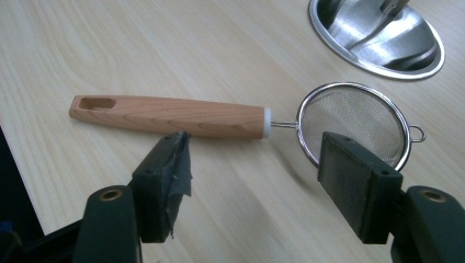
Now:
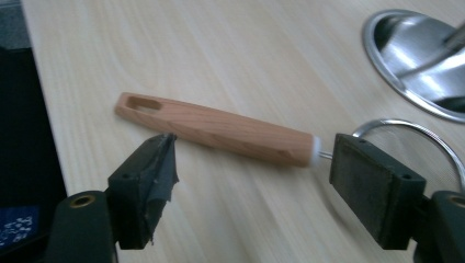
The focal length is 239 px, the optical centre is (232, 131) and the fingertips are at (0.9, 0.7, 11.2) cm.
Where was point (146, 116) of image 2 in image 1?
[101, 114]
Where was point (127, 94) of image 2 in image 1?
[80, 97]
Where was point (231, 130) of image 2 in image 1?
[184, 114]
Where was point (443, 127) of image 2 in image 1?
[391, 86]
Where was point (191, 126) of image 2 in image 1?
[146, 116]
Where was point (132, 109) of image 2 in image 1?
[86, 109]
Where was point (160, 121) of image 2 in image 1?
[115, 116]
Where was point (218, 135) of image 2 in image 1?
[173, 120]
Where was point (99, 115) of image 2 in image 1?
[55, 121]
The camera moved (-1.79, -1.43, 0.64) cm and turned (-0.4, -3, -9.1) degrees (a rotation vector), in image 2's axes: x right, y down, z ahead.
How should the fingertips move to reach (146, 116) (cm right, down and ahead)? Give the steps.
Match in image 1: (101, 114)
Lens distortion: small
Without the rotation = (101, 114) rotated by (0.4, 3, 9.1) degrees = (121, 94)
Shift in x = 121 - 146 = -25 px
Pixels from centre = 121 - 232 = -111 px
Depth = (focal length × move right - pixels from centre × move ahead) / shift = (239 × (-1.79) - (-111) × 0.64) / (-25) = (-427.81 - (-71.04)) / (-25) = -356.77 / (-25) = 14.3 cm
Right of the camera = (x - centre x) × depth / focal length = (146 - 232) × 14.3 / 239 = -5.1 cm
Down from the camera = (y - centre y) × depth / focal length = (116 - 131) × 14.3 / 239 = -0.9 cm
Offset = (right, down, depth) - fingertips = (-5.1, -0.9, 14.3) - (0.9, 0.7, 11.2) = (-6.0, -1.6, 3.1) cm
Between the fingers? no
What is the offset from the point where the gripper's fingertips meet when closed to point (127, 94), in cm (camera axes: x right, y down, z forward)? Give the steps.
Match in image 1: (80, 97)
Lens distortion: small
Without the rotation = (80, 97) rotated by (0.4, 3, 9.1) degrees = (104, 74)
Shift in x = 104 - 127 = -23 px
Pixels from centre = 104 - 232 = -128 px
Depth = (focal length × move right - pixels from centre × move ahead) / shift = (239 × (-1.79) - (-128) × 0.64) / (-23) = (-427.81 - (-81.92)) / (-23) = -345.89 / (-23) = 15.0 cm
Right of the camera = (x - centre x) × depth / focal length = (127 - 232) × 15.0 / 239 = -6.6 cm
Down from the camera = (y - centre y) × depth / focal length = (94 - 131) × 15.0 / 239 = -2.3 cm
Offset = (right, down, depth) - fingertips = (-6.6, -2.3, 15.0) - (0.9, 0.7, 11.2) = (-7.5, -3.0, 3.8) cm
Between the fingers? no
